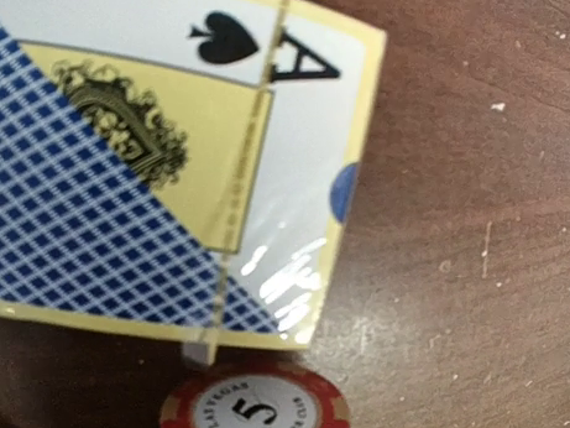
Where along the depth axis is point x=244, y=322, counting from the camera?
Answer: I'd say 7.5 cm.
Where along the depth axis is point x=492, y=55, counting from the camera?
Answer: I'd say 10.8 cm.
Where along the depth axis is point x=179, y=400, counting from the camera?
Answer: I'd say 8.1 cm.
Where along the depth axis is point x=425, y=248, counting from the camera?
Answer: I'd say 11.1 cm.
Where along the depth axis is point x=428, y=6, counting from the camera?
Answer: I'd say 9.8 cm.
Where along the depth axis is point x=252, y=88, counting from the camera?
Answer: I'd say 6.7 cm.
